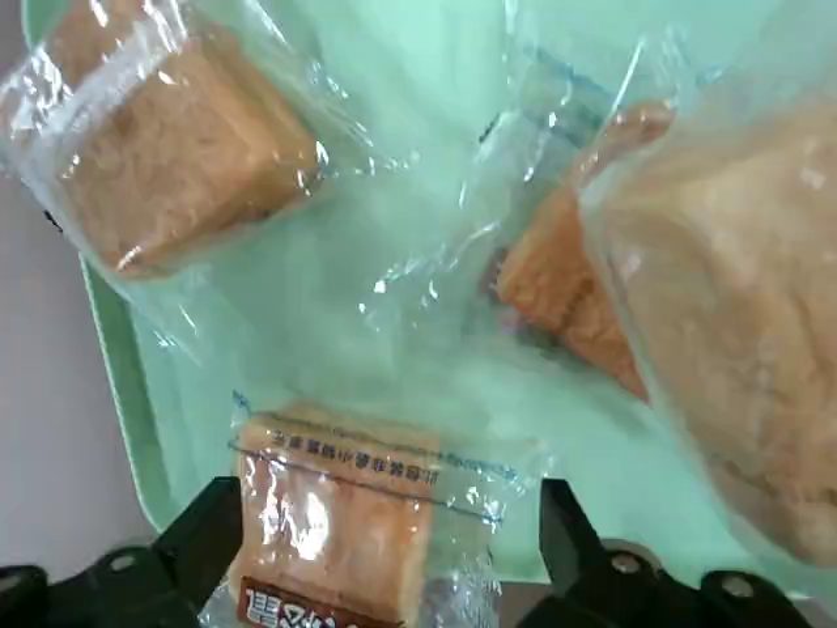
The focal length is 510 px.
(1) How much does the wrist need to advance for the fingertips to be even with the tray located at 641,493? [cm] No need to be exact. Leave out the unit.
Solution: 5
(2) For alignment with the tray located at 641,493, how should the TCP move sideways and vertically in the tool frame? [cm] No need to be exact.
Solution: right: 10 / down: 3
